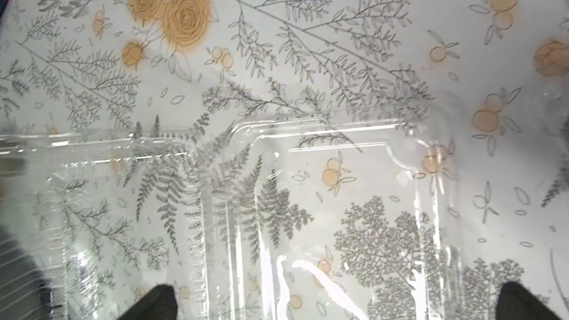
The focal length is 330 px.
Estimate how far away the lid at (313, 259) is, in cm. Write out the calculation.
True size ≈ 16.6 cm
Opposite edges: (208, 260), (457, 259)
Apparent size = √((457 − 208)² + (260 − 259)²) = 249 px
Distance from the camera = focal length × true size ÷ apparent size = 330 × 16.6 ÷ 249 = 22.0 cm
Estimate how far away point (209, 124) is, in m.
0.23
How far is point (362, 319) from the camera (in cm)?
19.9
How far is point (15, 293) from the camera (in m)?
0.28
